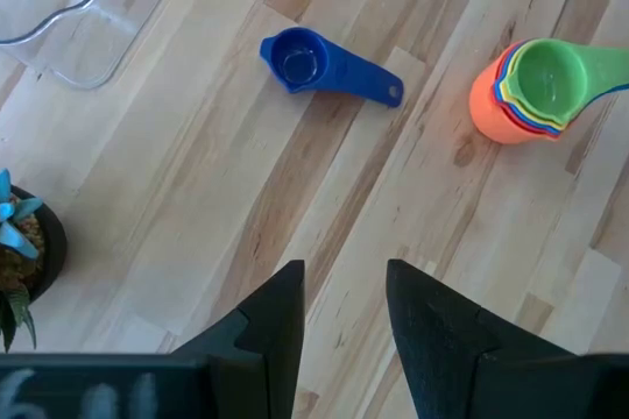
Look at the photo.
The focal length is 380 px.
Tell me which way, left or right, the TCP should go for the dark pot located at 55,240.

From what I can see, left.

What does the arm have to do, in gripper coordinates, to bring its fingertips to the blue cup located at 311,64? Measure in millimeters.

In the tool frame, the offset from the fingertips to the blue cup located at 311,64 is 15mm left, 66mm up and 270mm forward.

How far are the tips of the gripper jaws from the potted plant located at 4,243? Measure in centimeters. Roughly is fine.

22cm from the fingertips.

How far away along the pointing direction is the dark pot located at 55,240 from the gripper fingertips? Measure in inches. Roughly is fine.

6in from the fingertips.

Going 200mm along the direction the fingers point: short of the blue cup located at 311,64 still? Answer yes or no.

yes

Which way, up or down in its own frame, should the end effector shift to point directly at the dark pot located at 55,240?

To aim directly at the dark pot located at 55,240, the end effector must shift, in its own frame, down.

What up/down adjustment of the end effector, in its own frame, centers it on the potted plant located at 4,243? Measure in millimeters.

The up/down move of the end effector in its own frame that lines it up with the potted plant located at 4,243 is 37mm down.

